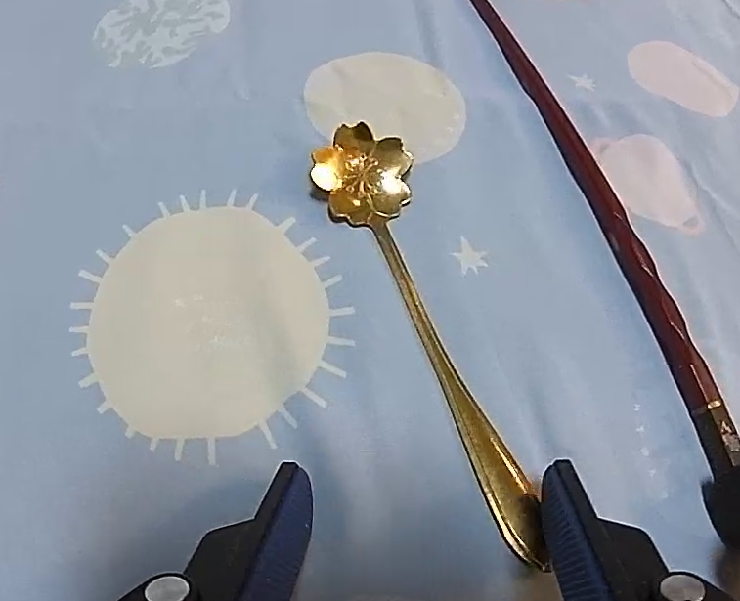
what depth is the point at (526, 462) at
The point at (526, 462) sits about 5.1 inches away.
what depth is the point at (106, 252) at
The point at (106, 252) sits about 5.8 inches away.
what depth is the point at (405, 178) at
The point at (405, 178) sits about 6.5 inches away.
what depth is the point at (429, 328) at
The point at (429, 328) sits about 5.7 inches away.
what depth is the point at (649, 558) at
The point at (649, 558) sits about 3.2 inches away.
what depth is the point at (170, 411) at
The point at (170, 411) sits about 5.1 inches away.
